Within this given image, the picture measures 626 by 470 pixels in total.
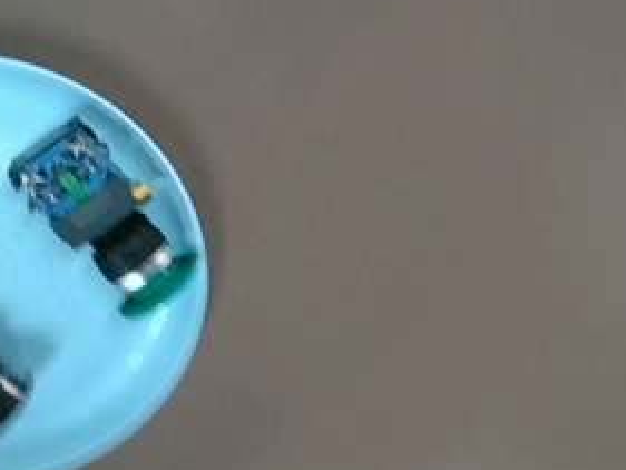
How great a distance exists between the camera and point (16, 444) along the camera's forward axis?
383mm

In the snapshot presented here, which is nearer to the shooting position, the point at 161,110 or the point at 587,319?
the point at 161,110

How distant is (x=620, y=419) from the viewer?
1.577 feet

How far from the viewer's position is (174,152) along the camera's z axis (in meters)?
0.37

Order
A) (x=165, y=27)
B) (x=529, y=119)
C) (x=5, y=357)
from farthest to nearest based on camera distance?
(x=529, y=119)
(x=5, y=357)
(x=165, y=27)

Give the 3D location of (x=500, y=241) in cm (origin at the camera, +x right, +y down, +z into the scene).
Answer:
(9.2, 0.3, 42.3)

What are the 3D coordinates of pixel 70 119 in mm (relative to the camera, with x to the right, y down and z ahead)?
(-95, -45, 344)

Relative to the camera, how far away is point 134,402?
1.259 ft

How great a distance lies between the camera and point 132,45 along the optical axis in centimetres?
35.0

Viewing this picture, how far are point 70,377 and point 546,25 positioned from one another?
10.50 inches

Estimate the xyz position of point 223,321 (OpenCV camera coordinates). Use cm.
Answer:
(-4.1, 4.0, 39.8)

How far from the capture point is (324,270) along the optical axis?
1.322 feet

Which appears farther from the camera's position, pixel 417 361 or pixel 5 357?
pixel 417 361

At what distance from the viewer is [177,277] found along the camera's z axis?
35.8cm

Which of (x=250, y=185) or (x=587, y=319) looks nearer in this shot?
(x=250, y=185)

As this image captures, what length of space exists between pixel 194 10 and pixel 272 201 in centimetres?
8.8

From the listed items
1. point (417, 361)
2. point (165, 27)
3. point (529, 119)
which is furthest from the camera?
point (417, 361)

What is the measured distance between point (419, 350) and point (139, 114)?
0.18 m

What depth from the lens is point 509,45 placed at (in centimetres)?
39.1

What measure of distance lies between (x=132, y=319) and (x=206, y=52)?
0.12 metres

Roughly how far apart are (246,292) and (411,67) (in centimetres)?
12.5

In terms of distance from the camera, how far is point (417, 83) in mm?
386

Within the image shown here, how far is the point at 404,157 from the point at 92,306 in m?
0.15
